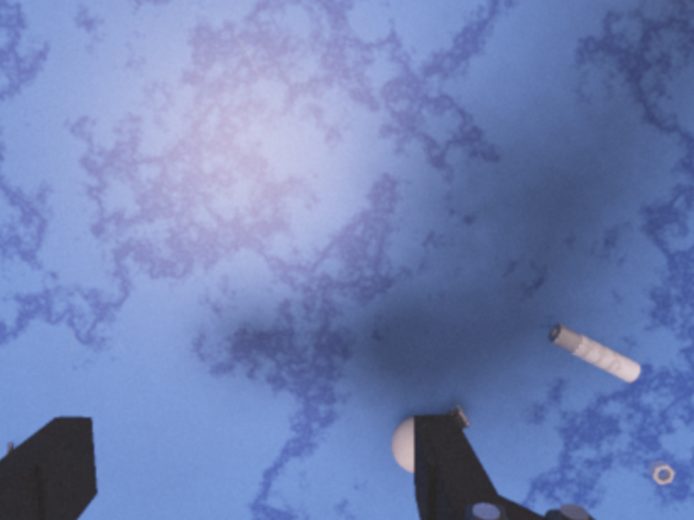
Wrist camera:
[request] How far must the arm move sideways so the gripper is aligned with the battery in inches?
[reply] 5.7 to the right
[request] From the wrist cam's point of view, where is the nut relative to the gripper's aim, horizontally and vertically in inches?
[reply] 7.4 to the right, 3.2 down
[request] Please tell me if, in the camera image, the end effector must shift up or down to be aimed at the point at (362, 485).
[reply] down
